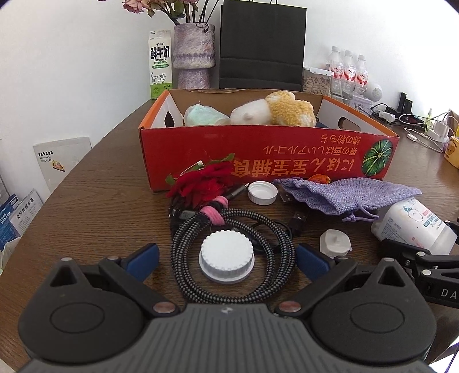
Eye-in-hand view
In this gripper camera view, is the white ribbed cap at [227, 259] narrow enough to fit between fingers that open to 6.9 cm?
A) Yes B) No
A)
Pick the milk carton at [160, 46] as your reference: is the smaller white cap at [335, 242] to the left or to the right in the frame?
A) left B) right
B)
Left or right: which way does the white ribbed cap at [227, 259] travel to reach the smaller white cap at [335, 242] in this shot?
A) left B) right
B)
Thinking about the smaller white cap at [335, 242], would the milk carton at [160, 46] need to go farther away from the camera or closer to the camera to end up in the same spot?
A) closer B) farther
A)
